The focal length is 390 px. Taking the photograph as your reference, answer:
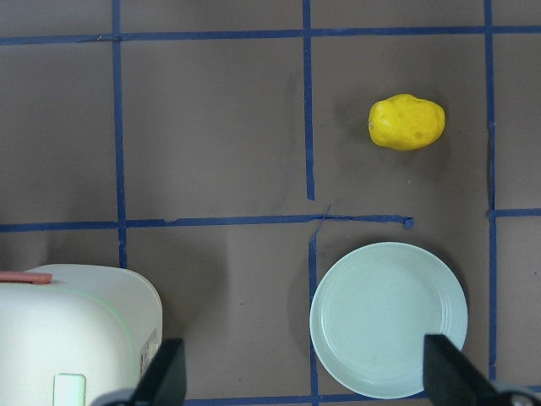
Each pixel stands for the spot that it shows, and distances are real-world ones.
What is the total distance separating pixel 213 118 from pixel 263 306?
0.828ft

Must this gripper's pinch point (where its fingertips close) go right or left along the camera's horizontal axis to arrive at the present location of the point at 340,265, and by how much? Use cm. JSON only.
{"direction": "right", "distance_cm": 7.1}

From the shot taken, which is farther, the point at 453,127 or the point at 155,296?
the point at 453,127

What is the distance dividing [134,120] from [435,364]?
463 millimetres

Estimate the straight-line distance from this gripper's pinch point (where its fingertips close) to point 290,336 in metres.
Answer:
0.373

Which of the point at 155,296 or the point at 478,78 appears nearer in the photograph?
the point at 155,296

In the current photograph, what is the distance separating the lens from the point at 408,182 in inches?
20.06

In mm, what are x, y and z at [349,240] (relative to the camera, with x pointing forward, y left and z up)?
(511, -97, -53)

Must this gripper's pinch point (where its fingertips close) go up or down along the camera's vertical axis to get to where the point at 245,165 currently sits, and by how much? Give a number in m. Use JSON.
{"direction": "up", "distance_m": 0.105}

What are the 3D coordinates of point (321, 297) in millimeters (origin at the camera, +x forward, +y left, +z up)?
(496, -58, -123)

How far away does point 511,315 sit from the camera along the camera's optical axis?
0.518 metres

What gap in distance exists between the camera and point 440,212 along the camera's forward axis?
512 mm

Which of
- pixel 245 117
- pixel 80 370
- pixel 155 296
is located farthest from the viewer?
pixel 245 117

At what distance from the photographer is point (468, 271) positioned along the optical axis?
1.689ft

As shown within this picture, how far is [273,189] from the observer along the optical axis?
0.507 meters

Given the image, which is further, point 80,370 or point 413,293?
point 413,293

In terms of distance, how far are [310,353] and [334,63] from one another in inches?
14.95

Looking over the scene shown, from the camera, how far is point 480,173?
511mm

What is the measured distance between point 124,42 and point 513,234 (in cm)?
56.3

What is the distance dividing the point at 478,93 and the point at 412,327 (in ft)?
1.040

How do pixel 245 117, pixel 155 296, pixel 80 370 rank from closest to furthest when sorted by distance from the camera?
1. pixel 80 370
2. pixel 155 296
3. pixel 245 117

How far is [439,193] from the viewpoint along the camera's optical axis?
51.1 centimetres

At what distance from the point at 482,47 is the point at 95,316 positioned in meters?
0.545

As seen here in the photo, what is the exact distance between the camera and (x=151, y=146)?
1.646ft

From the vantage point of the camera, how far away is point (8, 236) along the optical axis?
0.502 metres

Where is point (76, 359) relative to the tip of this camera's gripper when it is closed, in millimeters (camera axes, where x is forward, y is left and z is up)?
(165, 177, -72)

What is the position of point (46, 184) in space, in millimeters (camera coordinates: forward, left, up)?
(501, 295, 20)
